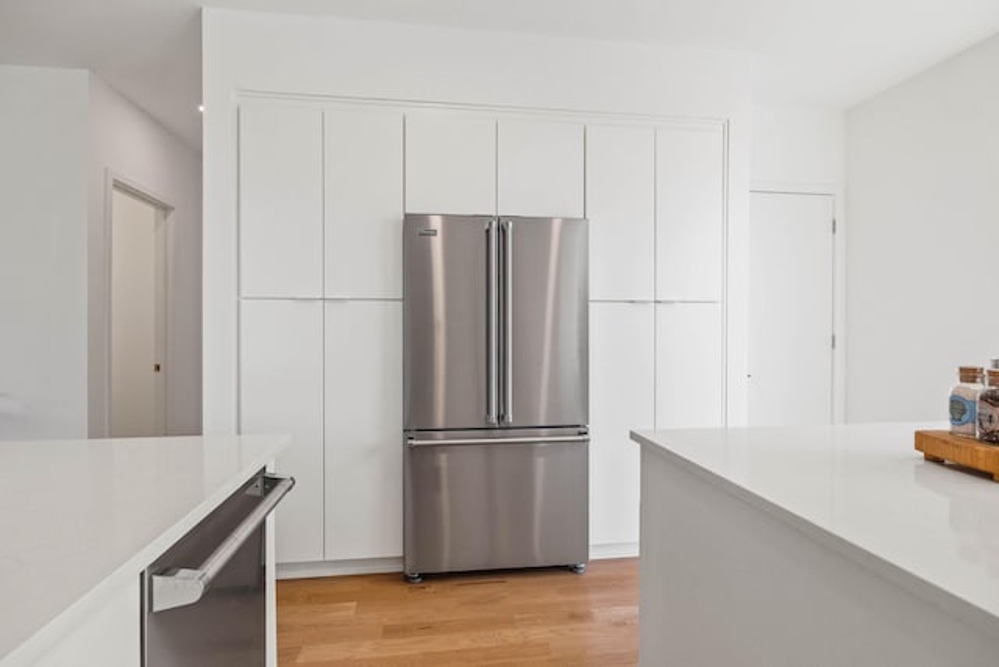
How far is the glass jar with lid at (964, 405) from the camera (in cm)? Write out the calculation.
Edges: (970, 366), (960, 435)
Physical span ≈ 14.4 cm
Apparent span = √((970 − 960)² + (435 − 366)²) = 70 px
Focal length ≈ 540 px
Distance = focal length × physical span ÷ apparent span = 540 × 14.4 ÷ 70 = 111.1 cm
